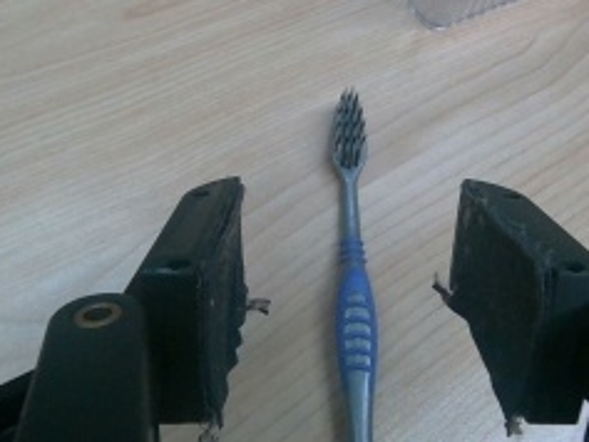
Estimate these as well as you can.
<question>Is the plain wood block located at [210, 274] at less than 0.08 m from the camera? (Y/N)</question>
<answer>Not in this picture</answer>
